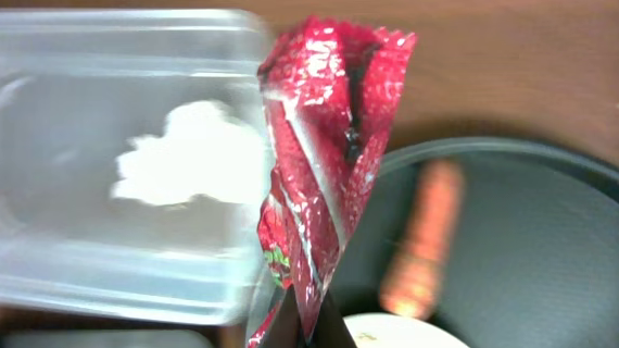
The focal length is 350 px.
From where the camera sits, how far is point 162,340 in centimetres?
32.3

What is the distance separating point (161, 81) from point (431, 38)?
0.24 m

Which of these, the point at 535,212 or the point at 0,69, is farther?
the point at 0,69

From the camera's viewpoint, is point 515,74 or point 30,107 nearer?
point 515,74

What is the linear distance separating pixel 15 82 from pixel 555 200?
502 millimetres

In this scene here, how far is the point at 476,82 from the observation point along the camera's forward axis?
0.28 meters

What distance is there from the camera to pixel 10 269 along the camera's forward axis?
351 mm

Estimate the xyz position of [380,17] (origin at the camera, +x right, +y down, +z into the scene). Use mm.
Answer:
(60, -131, 295)

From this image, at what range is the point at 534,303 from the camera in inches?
10.72

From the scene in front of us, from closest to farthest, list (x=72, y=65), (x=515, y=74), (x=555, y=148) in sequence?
(x=555, y=148)
(x=515, y=74)
(x=72, y=65)

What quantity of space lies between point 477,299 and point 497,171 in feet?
0.34

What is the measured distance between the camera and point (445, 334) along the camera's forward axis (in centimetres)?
27.1

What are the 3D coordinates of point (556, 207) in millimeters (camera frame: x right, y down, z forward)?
(191, 26, 269)

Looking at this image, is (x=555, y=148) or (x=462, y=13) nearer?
(x=555, y=148)

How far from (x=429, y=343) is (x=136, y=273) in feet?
0.87

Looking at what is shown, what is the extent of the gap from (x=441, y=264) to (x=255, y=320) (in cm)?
16.5

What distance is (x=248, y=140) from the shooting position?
12.24 inches

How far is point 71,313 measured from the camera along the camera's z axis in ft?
1.11

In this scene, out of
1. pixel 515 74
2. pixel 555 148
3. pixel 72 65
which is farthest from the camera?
pixel 72 65

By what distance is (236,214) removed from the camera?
0.31 meters

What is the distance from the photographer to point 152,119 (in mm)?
325

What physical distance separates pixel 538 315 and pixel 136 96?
0.39 metres

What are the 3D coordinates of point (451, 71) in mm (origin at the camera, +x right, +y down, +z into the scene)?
(115, -84, 286)
